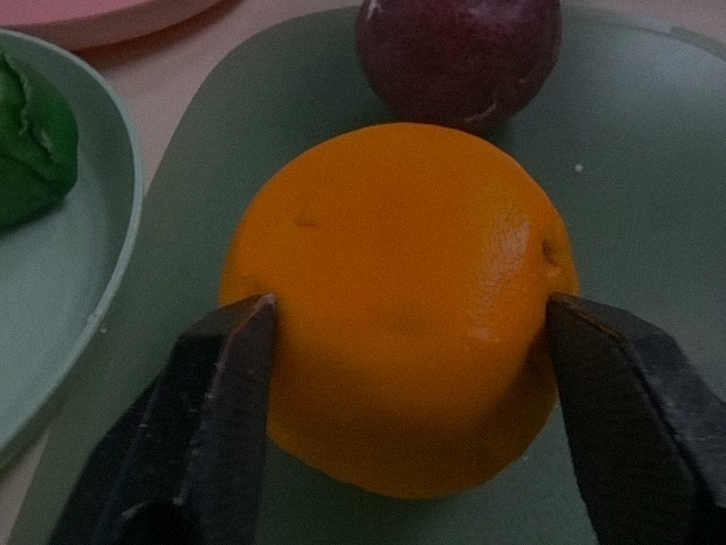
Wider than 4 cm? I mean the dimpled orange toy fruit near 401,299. Yep
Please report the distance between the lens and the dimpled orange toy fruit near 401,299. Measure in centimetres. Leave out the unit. 9.6
